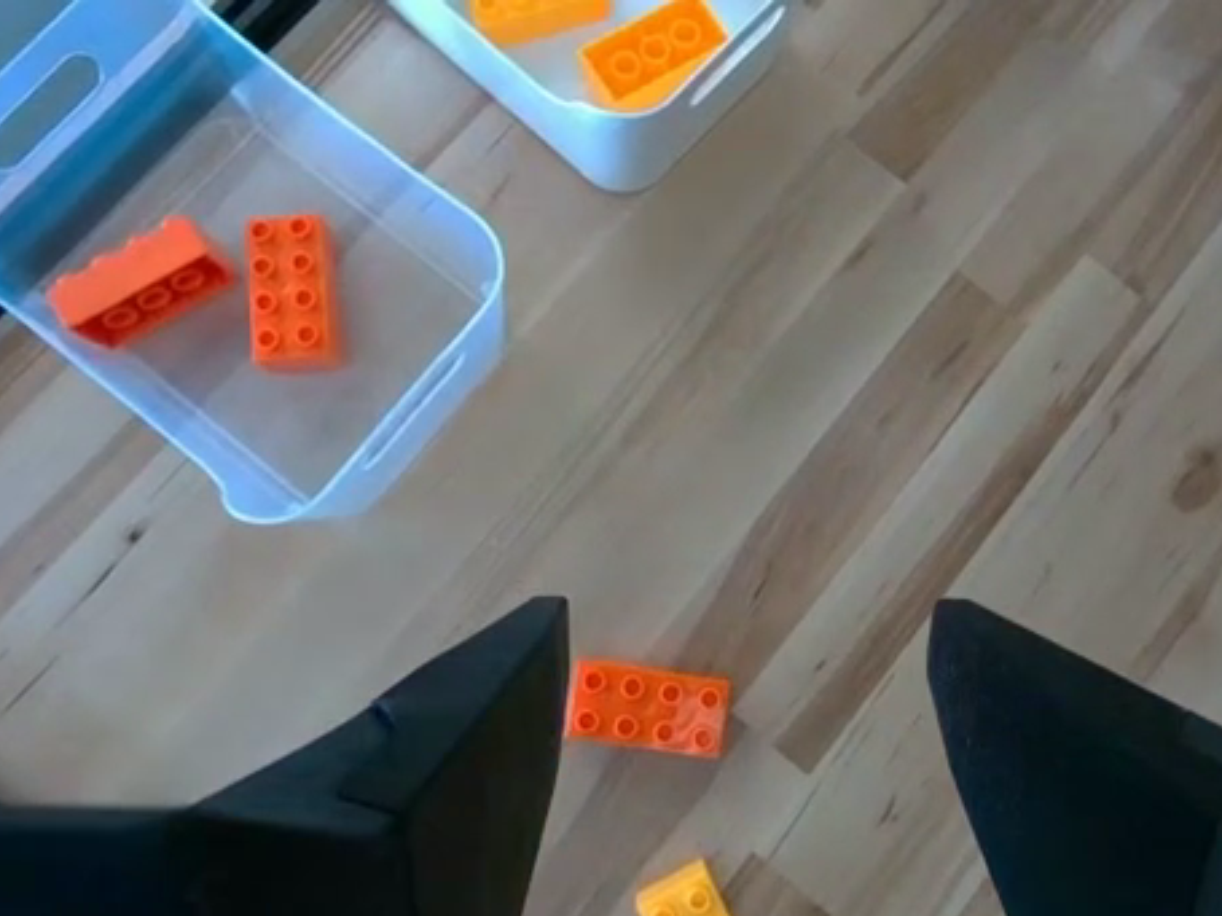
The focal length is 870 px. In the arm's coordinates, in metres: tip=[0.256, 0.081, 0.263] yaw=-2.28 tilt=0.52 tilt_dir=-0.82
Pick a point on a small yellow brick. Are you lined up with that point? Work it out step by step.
Small yellow brick: at (686, 911)
Where the gripper would land: (675, 644)
Offset right in the picture ≈ 0.004 m
Offset up in the picture ≈ -0.107 m
Picture right, in the arm's axes = (cos(yaw), sin(yaw)) = (cos(-2.28), sin(-2.28)) = (-0.651, -0.759)
Picture up, in the arm's axes = (-sin(yaw), cos(yaw)) = (0.759, -0.651)
Move = offset right × picture right + offset up × picture up = 0.004 × (-0.651, -0.759) + (-0.107) × (0.759, -0.651) = (-0.084, 0.067) m
Target = tip + move = (0.256, 0.081) + (-0.084, 0.067) = (0.172, 0.148) m
Distance to move = √((-0.084)² + 0.067²) = 0.107 m
Lined up (within 0.02 m)? 0.107 ≥ 0.02, so no
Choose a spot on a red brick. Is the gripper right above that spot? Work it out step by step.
Red brick: at (645, 705)
Where the gripper would land: (675, 644)
Offset right in the picture ≈ -0.012 m
Offset up in the picture ≈ -0.024 m
Picture right, in the arm's axes = (cos(yaw), sin(yaw)) = (cos(-2.28), sin(-2.28)) = (-0.651, -0.759)
Picture up, in the arm's axes = (-sin(yaw), cos(yaw)) = (0.759, -0.651)
Move = offset right × picture right + offset up × picture up = -0.012 × (-0.651, -0.759) + (-0.024) × (0.759, -0.651) = (-0.010, 0.025) m
Target = tip + move = (0.256, 0.081) + (-0.010, 0.025) = (0.246, 0.106) m
Distance to move = √((-0.010)² + 0.025²) = 0.027 m
Lined up (within 0.02 m)? 0.027 ≥ 0.02, so no
